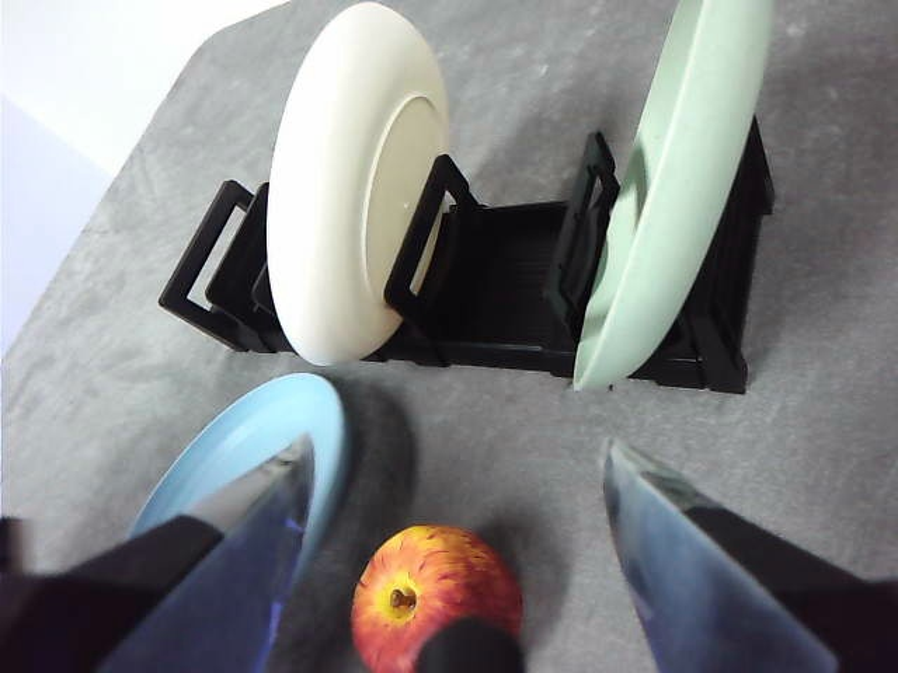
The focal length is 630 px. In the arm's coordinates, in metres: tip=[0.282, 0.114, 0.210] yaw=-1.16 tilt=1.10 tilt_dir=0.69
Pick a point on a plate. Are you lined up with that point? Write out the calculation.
Plate: at (362, 133)
Where the gripper would land, going straight down: (682, 669)
Offset right in the image ≈ -0.067 m
Offset up in the image ≈ 0.196 m
Image right, in the arm's axes = (cos(yaw), sin(yaw)) = (cos(-1.16), sin(-1.16)) = (0.399, -0.917)
Image up, in the arm's axes = (-sin(yaw), cos(yaw)) = (0.917, 0.399)
Move = offset right × image right + offset up × image up = -0.067 × (0.399, -0.917) + 0.196 × (0.917, 0.399) = (0.153, 0.140) m
Goal = tip + move = (0.282, 0.114) + (0.153, 0.140) = (0.435, 0.254) m
Length of the move = √(0.153² + 0.140²) = 0.207 m
Lined up (within 0.02 m)? 0.207 ≥ 0.02, so no
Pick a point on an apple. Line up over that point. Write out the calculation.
Apple: at (435, 575)
Where the gripper would land, going straight down: (682, 669)
Offset right in the image ≈ -0.083 m
Offset up in the image ≈ 0.032 m
Image right, in the arm's axes = (cos(yaw), sin(yaw)) = (cos(-1.16), sin(-1.16)) = (0.399, -0.917)
Image up, in the arm's axes = (-sin(yaw), cos(yaw)) = (0.917, 0.399)
Move = offset right × image right + offset up × image up = -0.083 × (0.399, -0.917) + 0.032 × (0.917, 0.399) = (-0.004, 0.089) m
Goal = tip + move = (0.282, 0.114) + (-0.004, 0.089) = (0.278, 0.203) m
Length of the move = √((-0.004)² + 0.089²) = 0.089 m
Already lined up (within 0.02 m)? 0.089 ≥ 0.02, so no
